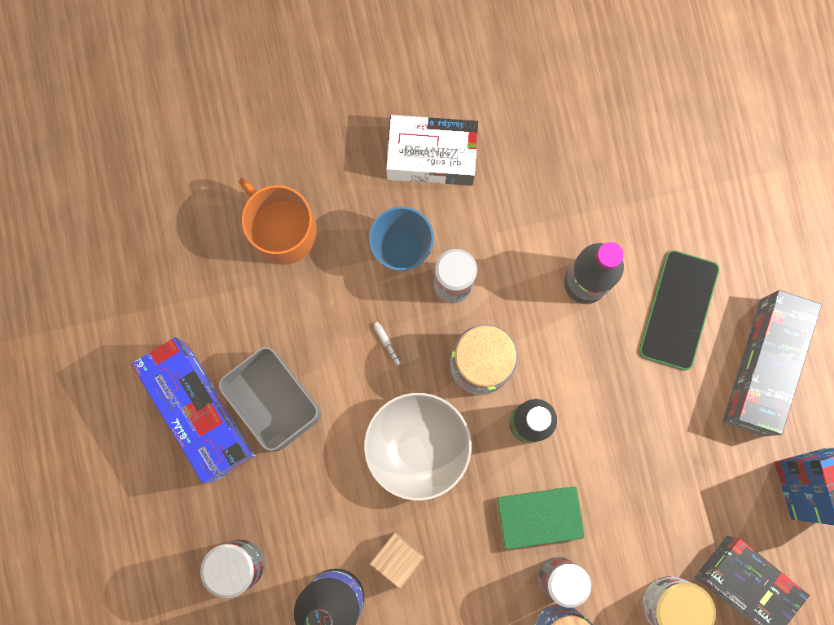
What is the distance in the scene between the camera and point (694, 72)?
180.6cm

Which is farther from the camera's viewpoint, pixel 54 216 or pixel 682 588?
pixel 54 216

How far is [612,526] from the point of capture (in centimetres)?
173.1

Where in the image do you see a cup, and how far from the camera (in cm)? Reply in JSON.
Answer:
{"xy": [401, 238], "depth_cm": 177.4}

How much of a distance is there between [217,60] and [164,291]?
1.087 ft

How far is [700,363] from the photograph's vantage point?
1757 millimetres

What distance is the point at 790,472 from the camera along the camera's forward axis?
5.504 ft

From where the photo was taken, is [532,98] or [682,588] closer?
[682,588]

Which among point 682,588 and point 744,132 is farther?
point 744,132

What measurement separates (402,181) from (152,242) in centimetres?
35.2

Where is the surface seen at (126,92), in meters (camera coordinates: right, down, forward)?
(-0.403, -0.305, 1.804)

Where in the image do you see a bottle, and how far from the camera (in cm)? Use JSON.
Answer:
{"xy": [533, 421], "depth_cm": 160.2}

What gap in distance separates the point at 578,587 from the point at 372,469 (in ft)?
0.998

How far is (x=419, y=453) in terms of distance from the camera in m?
1.739

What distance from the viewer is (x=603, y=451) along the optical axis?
5.719ft

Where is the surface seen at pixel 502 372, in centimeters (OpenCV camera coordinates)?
(10.7, 7.5, 162.4)

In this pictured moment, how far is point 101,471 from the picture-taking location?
174.1 cm

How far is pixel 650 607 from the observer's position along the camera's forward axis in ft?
5.431

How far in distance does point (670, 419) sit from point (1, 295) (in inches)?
36.30
